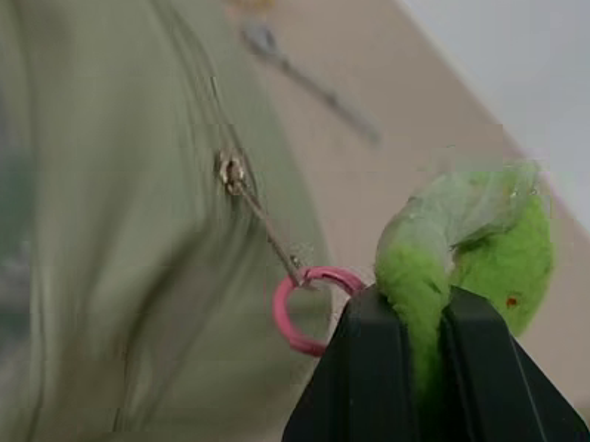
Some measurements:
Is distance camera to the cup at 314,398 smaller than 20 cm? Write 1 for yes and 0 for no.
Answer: This photo doesn't show any cup.
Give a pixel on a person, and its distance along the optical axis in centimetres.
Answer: I can't tell, because I don't see any person.
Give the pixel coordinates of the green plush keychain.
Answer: 472,250
